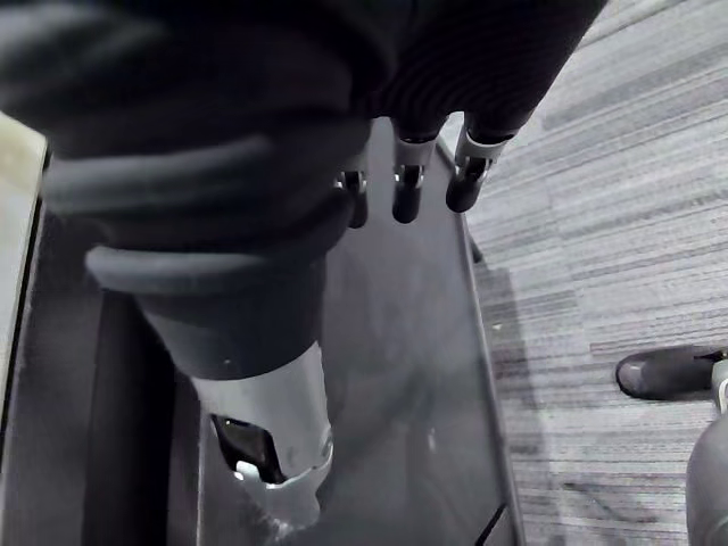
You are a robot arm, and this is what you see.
quick q: the surface at x=289, y=415 under 30mm from the cam? Yes or no? Answer: no
Which object, the surface at x=107, y=415 or the surface at x=601, y=497, has more distance to the camera? Answer: the surface at x=601, y=497
For this image, determine the depth of the surface at x=91, y=523. Answer: around 95mm
Need the farther of the surface at x=625, y=203 and the surface at x=21, y=408 from the camera. Answer: the surface at x=625, y=203
